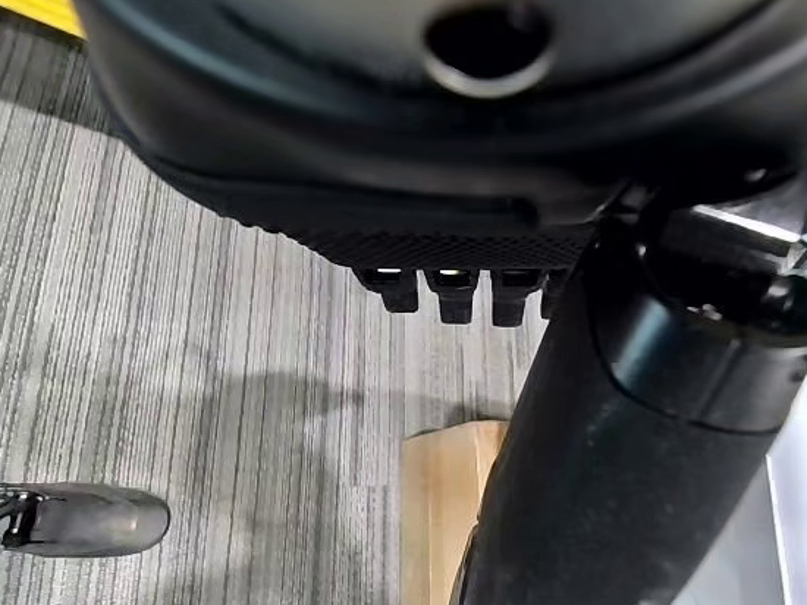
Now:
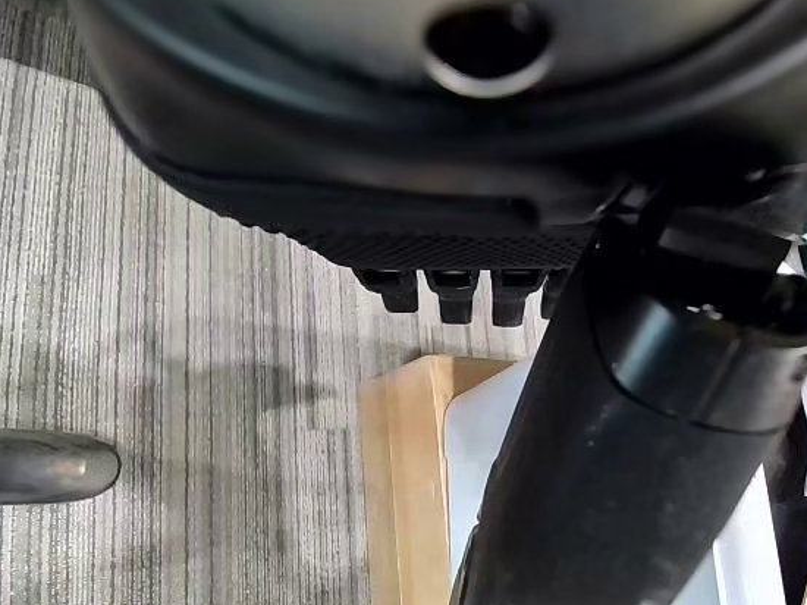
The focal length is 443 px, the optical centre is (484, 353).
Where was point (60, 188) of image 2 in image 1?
[138, 250]
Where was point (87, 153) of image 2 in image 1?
[164, 217]
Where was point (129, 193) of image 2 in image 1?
[200, 254]
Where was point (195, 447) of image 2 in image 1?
[241, 503]
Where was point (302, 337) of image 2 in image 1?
[351, 392]
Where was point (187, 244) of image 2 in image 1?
[248, 302]
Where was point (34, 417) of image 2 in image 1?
[94, 471]
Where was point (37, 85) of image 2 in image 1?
[122, 154]
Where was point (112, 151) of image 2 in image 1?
[187, 215]
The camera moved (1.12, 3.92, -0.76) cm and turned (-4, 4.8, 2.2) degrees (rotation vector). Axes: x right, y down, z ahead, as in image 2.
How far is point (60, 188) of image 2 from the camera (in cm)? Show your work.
Match in image 1: (138, 250)
Lens distortion: small
Without the rotation = (138, 250) rotated by (4, -4.8, -2.2) degrees = (62, 223)
Disparity in y = 223 - 188 = 35 px
Pixels from centre = 223 - 353 = -130 px
Depth = (focal length × move down - pixels from centre × move ahead) / disparity = (443 × 3.92 - (-130) × (-0.76)) / 35 = (1736.56 - 98.8) / 35 = 1637.76 / 35 = 46.8 cm
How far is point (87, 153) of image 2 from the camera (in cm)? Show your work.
Match in image 1: (164, 217)
Lens distortion: small
Without the rotation = (164, 217) rotated by (4, -4.8, -2.2) degrees = (88, 186)
Disparity in y = 186 - 153 = 33 px
Pixels from centre = 186 - 353 = -167 px
Depth = (focal length × move down - pixels from centre × move ahead) / disparity = (443 × 3.92 - (-167) × (-0.76)) / 33 = (1736.56 - 126.92) / 33 = 1609.64 / 33 = 48.8 cm
